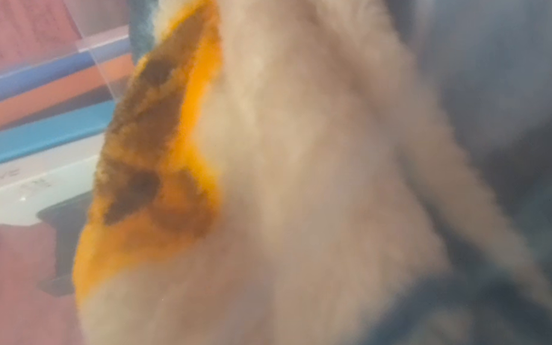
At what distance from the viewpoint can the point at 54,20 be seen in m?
0.55

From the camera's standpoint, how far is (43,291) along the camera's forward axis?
742mm

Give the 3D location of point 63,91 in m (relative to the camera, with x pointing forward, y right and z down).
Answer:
(0.419, -0.199, -0.073)

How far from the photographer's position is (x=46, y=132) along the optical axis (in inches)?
15.63

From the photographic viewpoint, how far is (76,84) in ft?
1.39

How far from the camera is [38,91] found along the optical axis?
1.364ft

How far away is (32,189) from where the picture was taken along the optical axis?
1.363ft

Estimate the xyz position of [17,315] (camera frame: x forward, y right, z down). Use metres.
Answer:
(0.730, -0.406, 0.213)

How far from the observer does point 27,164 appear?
39.4 cm

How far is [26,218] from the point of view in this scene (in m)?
0.50

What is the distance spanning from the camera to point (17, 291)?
745 millimetres
